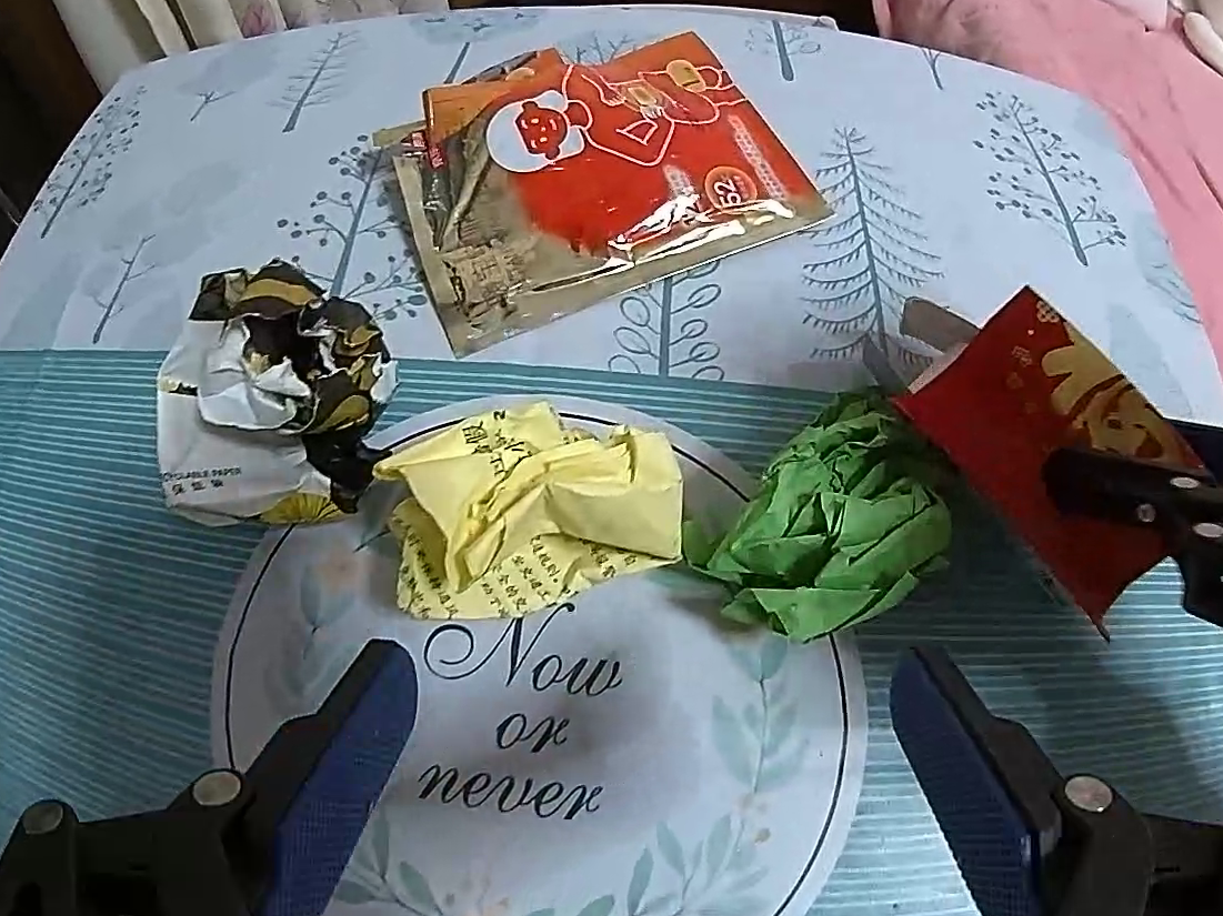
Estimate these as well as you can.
- Could the robot's hand more easily wrap fully around the crumpled green paper at (826, 541) than around the flat orange-red foil packet at (615, 185)?
- Yes
- If you moved each item into the custom-cut foam slot meant for the other, which would refuse to go in, the crumpled yellow paper at (538, 519) or the flat orange-red foil packet at (615, 185)?
- The flat orange-red foil packet
